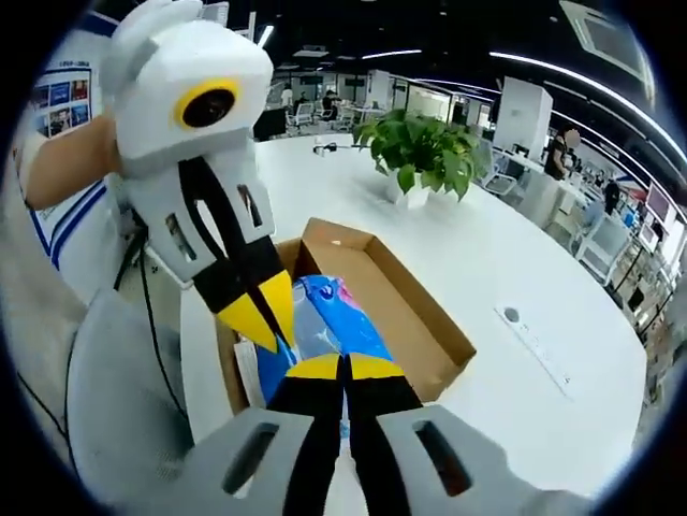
Q: how far away is pixel [511, 103] from the camera in this shot
No need to be exact.
A: It's about 3.1 m away.
Q: Depth of pixel [484, 242] from the viewer? No need to be exact.
A: I'd estimate 0.6 m.
Q: How far is pixel [511, 103] from pixel [487, 128]? No need to be exact.
A: approx 1.0 m
Q: Tell me the depth offset from pixel [446, 76] to pixel [368, 80]. No need to be exact.
A: Depth difference is 1.0 m.
Q: Distance, pixel [446, 76] to pixel [398, 245]? No need to be exact.
A: About 6.5 m, straight-line.
Q: How far from the camera would you say pixel [290, 96] is? No need to be exact.
A: Maybe 4.8 m.
Q: Is the camera closer to pixel [487, 128] than to pixel [398, 245]? (Y/N)
A: N.
